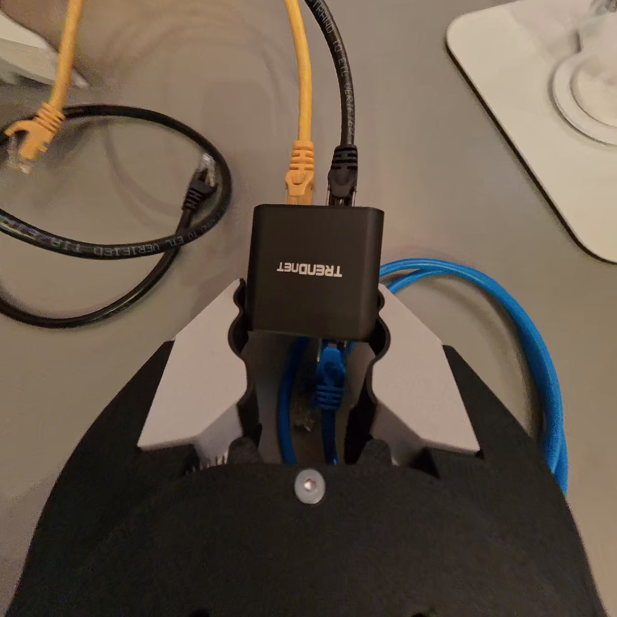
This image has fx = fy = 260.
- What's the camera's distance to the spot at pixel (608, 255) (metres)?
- 0.162 metres
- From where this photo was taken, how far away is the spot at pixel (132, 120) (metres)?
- 0.181 metres
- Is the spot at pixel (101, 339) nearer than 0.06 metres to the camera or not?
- Nope
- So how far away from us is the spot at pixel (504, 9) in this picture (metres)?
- 0.211 metres
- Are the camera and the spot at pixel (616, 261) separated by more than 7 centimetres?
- Yep
